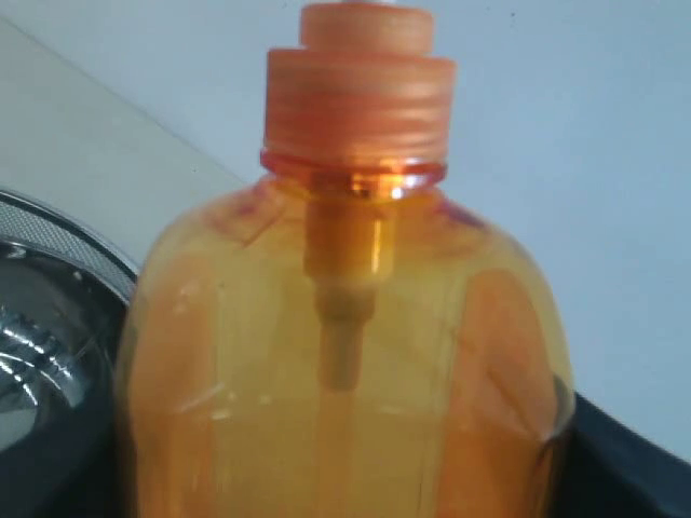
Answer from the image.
Question: Is point (x=117, y=266) at less than 11 cm from the camera?
a: No b: Yes
Answer: a

Question: Is point (x=581, y=288) at less than 90 cm from the camera?
a: Yes b: No
Answer: a

Question: Is point (x=24, y=403) at less than 43 cm from the camera?
a: No b: Yes
Answer: b

Question: Is point (x=29, y=381) at less than 44 cm from the camera?
a: No b: Yes
Answer: b

Question: Is point (x=581, y=354) at less than 100 cm from the camera?
a: Yes b: No
Answer: a

Question: Is point (x=669, y=66) at less than 30 cm from the camera?
a: Yes b: No
Answer: b

Question: what is distance of point (x=185, y=91) to the camera
a: 53.5 cm b: 93.4 cm
Answer: a

